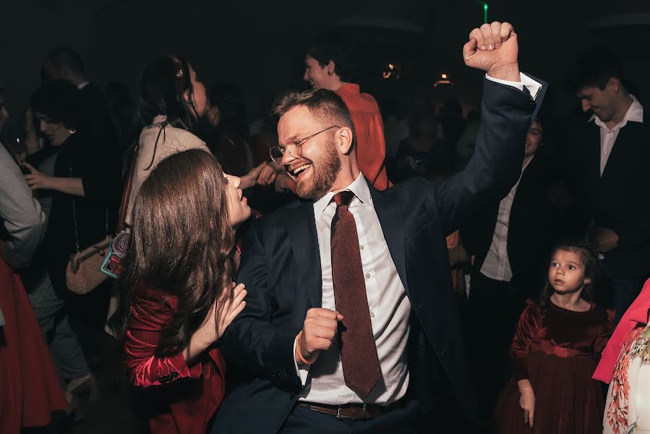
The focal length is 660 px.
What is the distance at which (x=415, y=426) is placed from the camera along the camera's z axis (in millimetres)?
2002

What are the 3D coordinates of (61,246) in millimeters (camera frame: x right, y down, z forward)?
(-1347, 149, 3383)

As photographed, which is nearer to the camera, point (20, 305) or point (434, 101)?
point (20, 305)

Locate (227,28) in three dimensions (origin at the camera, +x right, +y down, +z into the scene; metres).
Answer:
(-1.19, -2.29, 8.07)

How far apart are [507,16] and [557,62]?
875 millimetres

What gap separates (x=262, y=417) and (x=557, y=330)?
1.41 m

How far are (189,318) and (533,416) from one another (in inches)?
60.1

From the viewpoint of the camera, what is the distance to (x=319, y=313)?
1.62 meters

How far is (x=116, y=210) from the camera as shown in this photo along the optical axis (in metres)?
3.76

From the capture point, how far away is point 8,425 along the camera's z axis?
2602mm

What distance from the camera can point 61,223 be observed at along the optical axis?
3451mm

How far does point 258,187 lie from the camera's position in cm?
410

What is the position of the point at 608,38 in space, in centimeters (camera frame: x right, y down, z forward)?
(345, -217, 807)

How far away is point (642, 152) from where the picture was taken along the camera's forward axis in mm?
3074

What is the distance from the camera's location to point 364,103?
10.7 feet

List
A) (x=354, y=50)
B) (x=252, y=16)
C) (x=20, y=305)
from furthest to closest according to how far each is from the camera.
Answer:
(x=252, y=16) > (x=354, y=50) > (x=20, y=305)

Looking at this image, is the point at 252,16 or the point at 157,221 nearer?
the point at 157,221

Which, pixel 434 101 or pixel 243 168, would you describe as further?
pixel 434 101

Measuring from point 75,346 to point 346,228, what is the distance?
87.9 inches

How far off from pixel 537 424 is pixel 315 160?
1487mm

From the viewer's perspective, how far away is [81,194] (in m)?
3.38

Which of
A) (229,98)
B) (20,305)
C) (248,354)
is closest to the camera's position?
(248,354)

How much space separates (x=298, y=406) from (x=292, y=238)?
1.58ft
